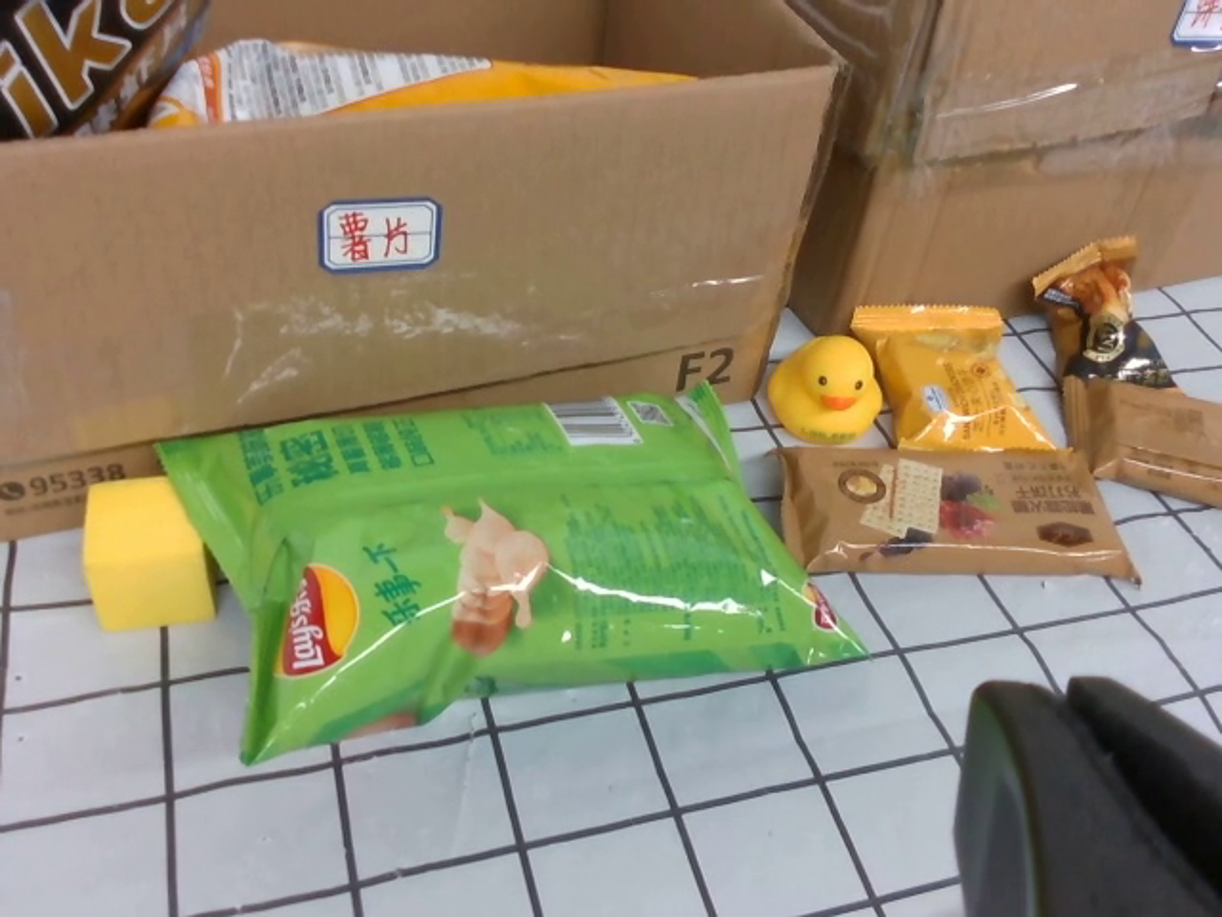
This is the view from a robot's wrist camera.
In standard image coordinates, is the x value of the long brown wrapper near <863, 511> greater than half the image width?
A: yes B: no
A
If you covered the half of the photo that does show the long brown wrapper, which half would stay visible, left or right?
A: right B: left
B
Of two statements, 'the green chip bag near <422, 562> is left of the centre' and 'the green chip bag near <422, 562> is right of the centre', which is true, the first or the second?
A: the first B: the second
A
